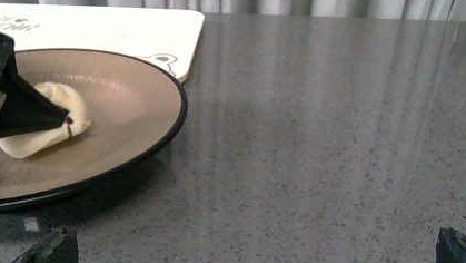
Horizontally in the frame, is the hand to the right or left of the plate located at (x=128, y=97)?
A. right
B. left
A.
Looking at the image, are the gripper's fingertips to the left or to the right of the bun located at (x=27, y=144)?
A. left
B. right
B.
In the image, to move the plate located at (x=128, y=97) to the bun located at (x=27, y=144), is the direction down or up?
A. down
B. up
A.
